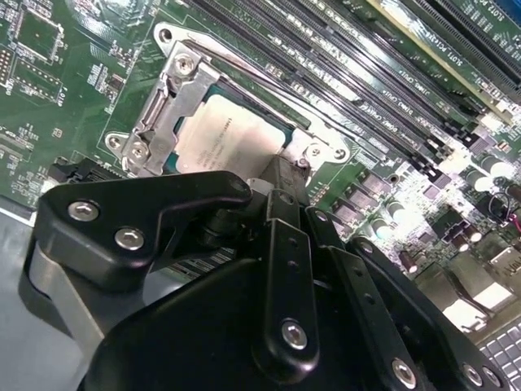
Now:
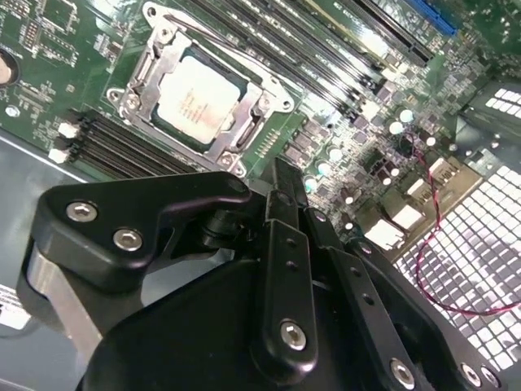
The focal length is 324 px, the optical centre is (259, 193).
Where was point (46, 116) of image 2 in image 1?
[28, 167]
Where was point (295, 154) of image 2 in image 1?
[349, 214]
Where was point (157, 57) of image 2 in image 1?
[172, 95]
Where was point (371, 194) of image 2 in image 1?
[437, 257]
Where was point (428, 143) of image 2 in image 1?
out of view
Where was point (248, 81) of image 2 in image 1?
[294, 127]
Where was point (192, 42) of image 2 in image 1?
[220, 76]
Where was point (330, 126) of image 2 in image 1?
[393, 179]
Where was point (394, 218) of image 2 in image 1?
[474, 295]
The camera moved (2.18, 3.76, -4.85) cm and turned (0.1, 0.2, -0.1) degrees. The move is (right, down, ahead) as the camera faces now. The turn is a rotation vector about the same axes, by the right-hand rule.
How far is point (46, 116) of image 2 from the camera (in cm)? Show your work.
Same point in image 1: (28, 167)
Lens distortion: small
Without the rotation = (28, 167) rotated by (-0.1, -0.2, 0.1) degrees = (26, 167)
Shift in y = 167 − 116 = 51 px
Pixels from centre = 167 − 193 = -26 px
Depth = (focal length × move down − pixels from centre × move ahead) ÷ shift = (324 × 3.76 − (-26) × (-4.85)) ÷ 51 = (1218.24 − 126.1) ÷ 51 = 1092.14 ÷ 51 = 21.4 cm
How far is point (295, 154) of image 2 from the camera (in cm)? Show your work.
Same point in image 1: (349, 214)
Lens distortion: small
Without the rotation = (349, 214) rotated by (-0.1, -0.2, 0.1) degrees = (348, 215)
Shift in y = 215 − 154 = 61 px
Pixels from centre = 215 − 193 = 22 px
Depth = (focal length × move down − pixels from centre × move ahead) ÷ shift = (324 × 3.76 − 22 × (-4.85)) ÷ 61 = (1218.24 − (-106.7)) ÷ 61 = 1324.94 ÷ 61 = 21.7 cm
